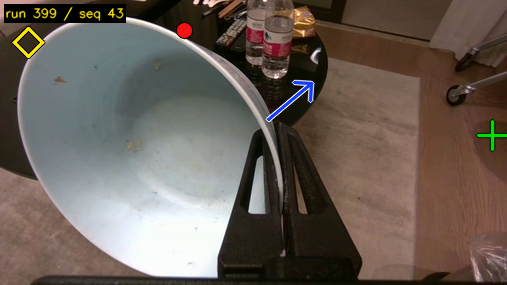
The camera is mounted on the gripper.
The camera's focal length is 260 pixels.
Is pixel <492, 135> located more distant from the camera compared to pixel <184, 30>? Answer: yes
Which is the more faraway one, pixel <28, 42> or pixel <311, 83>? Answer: pixel <28, 42>
